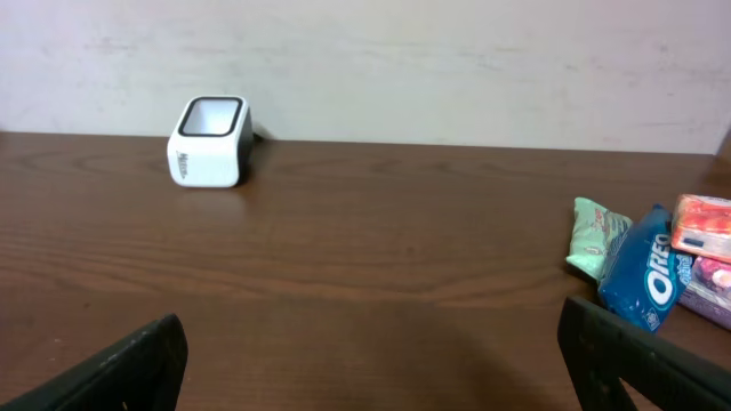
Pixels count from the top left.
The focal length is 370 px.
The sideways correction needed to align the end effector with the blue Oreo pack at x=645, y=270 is 23cm right.
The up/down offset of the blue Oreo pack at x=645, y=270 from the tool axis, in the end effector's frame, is 10cm down.
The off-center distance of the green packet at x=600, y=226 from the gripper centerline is 24cm right.
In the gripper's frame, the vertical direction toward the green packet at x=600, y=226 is down.
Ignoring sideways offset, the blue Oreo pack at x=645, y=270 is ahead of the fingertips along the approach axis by 18cm.
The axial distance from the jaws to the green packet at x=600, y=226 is 25cm.
